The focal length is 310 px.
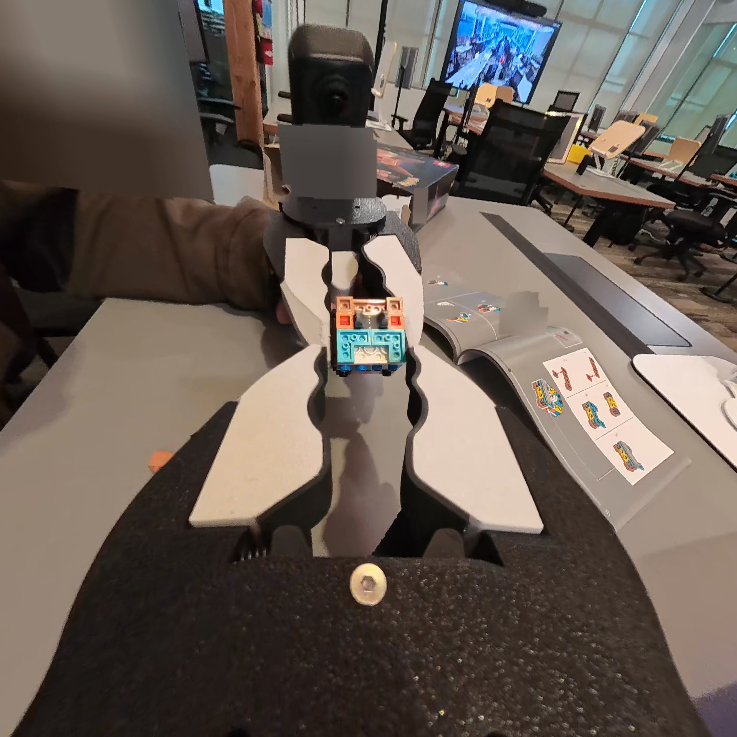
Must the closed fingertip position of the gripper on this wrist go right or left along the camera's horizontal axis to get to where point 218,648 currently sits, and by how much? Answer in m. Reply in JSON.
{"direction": "left", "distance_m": 0.021}

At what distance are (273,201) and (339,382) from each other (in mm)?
411

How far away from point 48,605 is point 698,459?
0.458m

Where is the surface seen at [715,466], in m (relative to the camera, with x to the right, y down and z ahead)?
(0.302, 0.085, 0.269)

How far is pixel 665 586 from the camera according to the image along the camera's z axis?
7.59 inches

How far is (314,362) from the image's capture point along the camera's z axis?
0.373 ft

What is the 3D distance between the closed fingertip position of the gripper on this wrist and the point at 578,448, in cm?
21.0

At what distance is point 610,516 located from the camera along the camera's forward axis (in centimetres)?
21.8

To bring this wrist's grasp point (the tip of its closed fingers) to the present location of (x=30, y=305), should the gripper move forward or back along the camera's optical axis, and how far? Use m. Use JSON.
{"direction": "forward", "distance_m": 0.201}

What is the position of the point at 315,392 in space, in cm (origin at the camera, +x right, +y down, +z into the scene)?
(-1.7, 0.8, 9.8)

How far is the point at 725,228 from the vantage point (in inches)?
113.60

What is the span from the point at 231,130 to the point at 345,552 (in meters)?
3.814

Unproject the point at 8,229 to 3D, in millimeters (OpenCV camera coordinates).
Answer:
(-293, -113, 251)

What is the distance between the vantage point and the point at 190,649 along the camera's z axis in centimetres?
4.3

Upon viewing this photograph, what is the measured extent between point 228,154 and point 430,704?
2.368 m

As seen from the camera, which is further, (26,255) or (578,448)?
(26,255)

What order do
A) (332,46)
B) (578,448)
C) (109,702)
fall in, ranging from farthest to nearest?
(578,448)
(332,46)
(109,702)

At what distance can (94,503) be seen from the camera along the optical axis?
0.175 meters

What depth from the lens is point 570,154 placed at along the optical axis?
2636mm

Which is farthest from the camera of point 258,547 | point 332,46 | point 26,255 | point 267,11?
point 267,11

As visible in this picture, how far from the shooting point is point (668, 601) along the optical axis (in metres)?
0.186

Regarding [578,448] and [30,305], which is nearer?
[578,448]

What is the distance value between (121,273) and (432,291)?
0.325 m

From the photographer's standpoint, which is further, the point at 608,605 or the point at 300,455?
the point at 300,455

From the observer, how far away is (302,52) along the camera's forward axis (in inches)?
6.02

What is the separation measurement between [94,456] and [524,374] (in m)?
0.317

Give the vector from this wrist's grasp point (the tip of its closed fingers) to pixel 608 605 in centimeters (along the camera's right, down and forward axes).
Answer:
(4.1, 4.8, -9.3)
